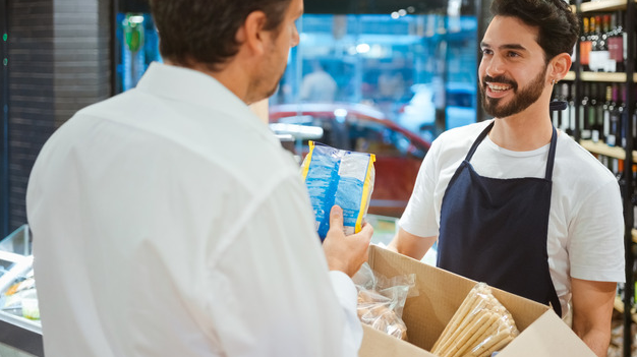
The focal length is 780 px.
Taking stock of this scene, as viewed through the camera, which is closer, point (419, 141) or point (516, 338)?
point (516, 338)

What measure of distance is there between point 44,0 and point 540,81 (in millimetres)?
4457

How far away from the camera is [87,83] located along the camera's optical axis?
18.4ft

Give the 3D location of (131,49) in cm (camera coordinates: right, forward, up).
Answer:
(-144, 609, 100)

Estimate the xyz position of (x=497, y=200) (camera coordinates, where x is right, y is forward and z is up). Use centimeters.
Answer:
(44, 194, -6)

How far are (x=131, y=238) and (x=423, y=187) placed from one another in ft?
4.29

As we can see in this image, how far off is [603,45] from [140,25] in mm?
3513

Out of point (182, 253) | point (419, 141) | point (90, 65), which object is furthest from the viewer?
point (419, 141)

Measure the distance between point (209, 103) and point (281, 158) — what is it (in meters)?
0.13

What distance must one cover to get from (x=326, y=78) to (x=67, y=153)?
5795 millimetres

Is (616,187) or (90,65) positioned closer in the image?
(616,187)

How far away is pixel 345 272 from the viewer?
4.19ft

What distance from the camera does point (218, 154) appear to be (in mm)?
984

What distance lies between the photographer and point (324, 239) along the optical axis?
1.36m

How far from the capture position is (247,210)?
3.11ft

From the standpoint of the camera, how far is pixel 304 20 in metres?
6.68

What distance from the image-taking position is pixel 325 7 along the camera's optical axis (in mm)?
6411

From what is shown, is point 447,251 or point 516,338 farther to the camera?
point 447,251

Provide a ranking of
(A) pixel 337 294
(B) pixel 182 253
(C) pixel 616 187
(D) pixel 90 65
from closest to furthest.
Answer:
(B) pixel 182 253
(A) pixel 337 294
(C) pixel 616 187
(D) pixel 90 65

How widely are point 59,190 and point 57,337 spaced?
212 mm

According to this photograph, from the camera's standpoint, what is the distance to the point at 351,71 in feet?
22.3

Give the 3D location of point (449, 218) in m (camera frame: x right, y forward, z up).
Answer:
(0.34, 2.01, -0.10)

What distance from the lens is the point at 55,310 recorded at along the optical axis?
44.2 inches
